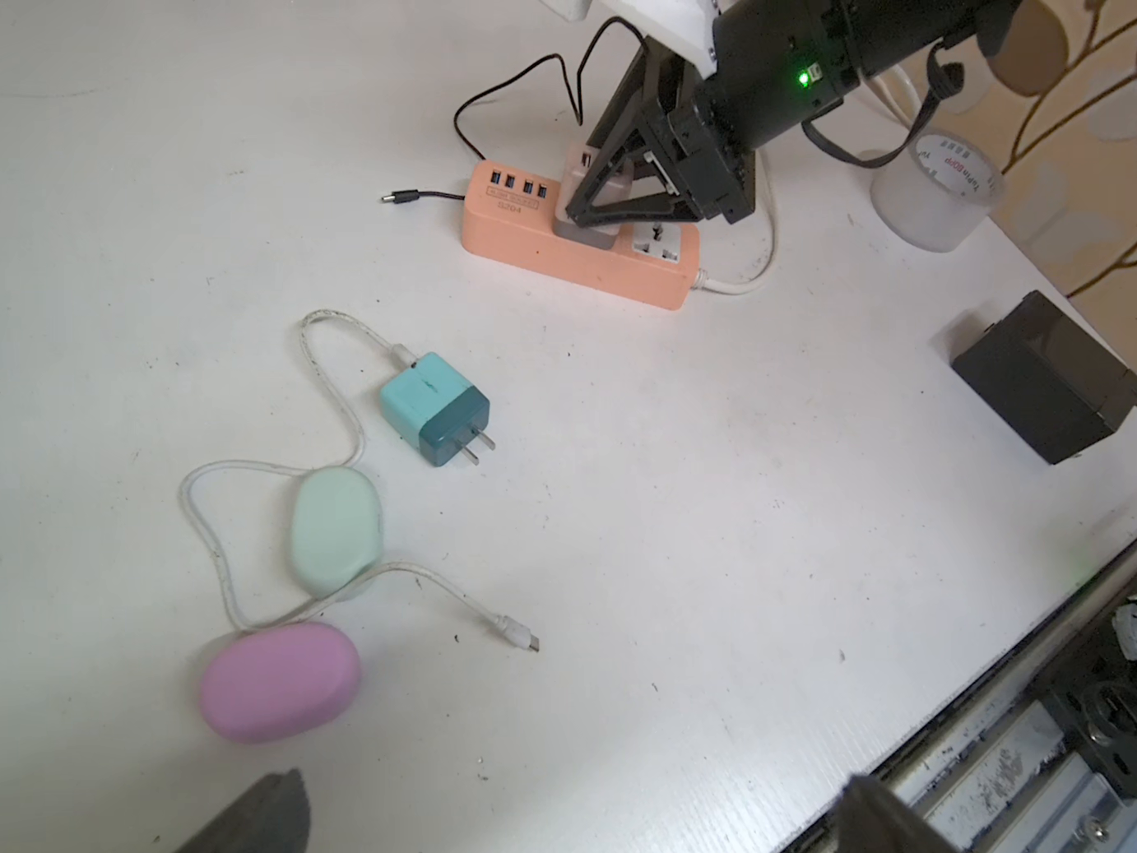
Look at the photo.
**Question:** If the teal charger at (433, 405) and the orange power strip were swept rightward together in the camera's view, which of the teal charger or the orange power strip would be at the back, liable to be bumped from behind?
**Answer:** The teal charger.

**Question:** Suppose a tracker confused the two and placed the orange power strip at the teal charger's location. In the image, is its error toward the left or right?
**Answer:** Left.

